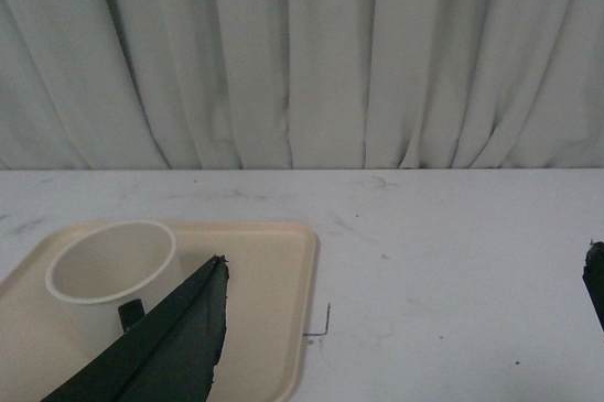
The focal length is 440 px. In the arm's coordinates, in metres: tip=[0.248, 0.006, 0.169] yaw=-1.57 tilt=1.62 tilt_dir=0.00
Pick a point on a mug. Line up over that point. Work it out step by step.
Mug: pixel (121, 268)
Going straight down, the gripper lands: below the picture
Gap right in the picture: about -0.228 m
Gap up in the picture: about 0.235 m
Picture right, in the arm's axes = (cos(yaw), sin(yaw)) = (cos(-1.57), sin(-1.57)) = (0.001, -1.000)
Picture up, in the arm's axes = (-sin(yaw), cos(yaw)) = (1.000, 0.001)
Move = gap right * picture right + gap up * picture up = -0.228 * (0.001, -1.000) + 0.235 * (1.000, 0.001) = (0.235, 0.228) m
Goal = tip + move = (0.248, 0.006) + (0.235, 0.228) = (0.483, 0.234) m
Distance to move = sqrt(0.235^2 + 0.228^2) = 0.327 m
Lined up already (within 0.02 m)? 0.327 >= 0.02, so no
